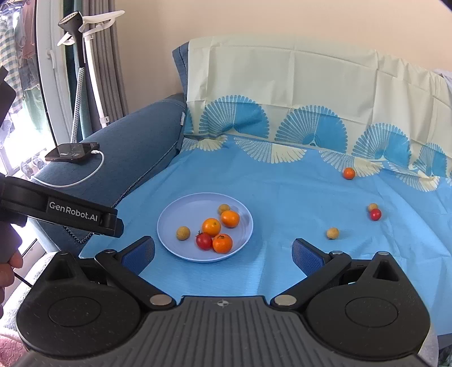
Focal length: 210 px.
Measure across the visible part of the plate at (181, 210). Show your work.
Actual span ≈ 19.5 cm
Opposite edges: (156, 227), (253, 227)
Span in pixels = 253 − 156 = 97 px
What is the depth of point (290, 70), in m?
0.615
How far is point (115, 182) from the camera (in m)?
0.454
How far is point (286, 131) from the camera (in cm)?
70.4
